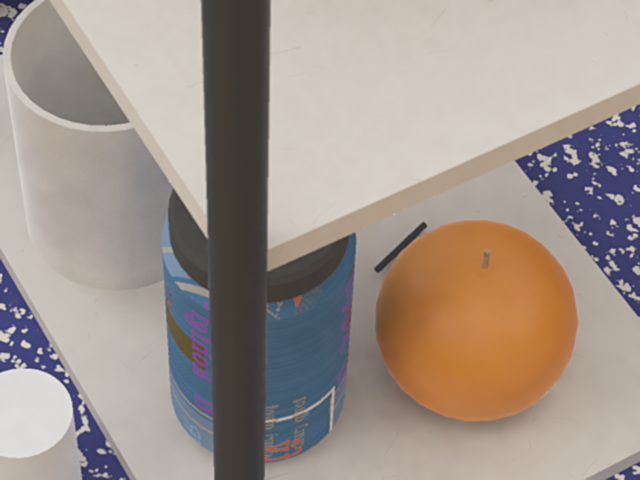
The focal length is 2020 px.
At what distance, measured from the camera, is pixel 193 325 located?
753mm

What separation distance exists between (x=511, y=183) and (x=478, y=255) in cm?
12.4

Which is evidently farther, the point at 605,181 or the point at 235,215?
the point at 605,181

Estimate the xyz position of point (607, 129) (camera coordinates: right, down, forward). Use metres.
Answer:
(0.135, -0.052, 0.948)

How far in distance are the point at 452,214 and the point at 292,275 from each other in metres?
0.194

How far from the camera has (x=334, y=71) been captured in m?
0.606

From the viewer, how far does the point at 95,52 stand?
24.00 inches

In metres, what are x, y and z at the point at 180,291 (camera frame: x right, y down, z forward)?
(-0.051, 0.019, 0.744)

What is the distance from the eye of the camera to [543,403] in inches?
33.32

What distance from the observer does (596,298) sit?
2.882 feet

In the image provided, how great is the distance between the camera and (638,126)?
950 mm

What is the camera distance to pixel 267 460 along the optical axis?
817 millimetres

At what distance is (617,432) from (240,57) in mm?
405

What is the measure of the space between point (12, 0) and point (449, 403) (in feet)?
1.073

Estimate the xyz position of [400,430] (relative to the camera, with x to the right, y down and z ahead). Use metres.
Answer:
(0.033, 0.079, 0.837)

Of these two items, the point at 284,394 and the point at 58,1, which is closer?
the point at 58,1

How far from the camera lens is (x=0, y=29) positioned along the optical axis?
3.195 ft

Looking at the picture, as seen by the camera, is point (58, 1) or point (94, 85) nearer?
point (58, 1)

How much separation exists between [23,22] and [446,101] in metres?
0.274

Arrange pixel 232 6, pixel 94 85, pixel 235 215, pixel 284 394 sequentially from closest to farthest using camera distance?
pixel 232 6
pixel 235 215
pixel 284 394
pixel 94 85

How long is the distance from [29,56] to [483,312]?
218 mm

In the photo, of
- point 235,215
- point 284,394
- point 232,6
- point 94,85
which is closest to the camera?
point 232,6

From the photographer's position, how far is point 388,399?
2.773 feet
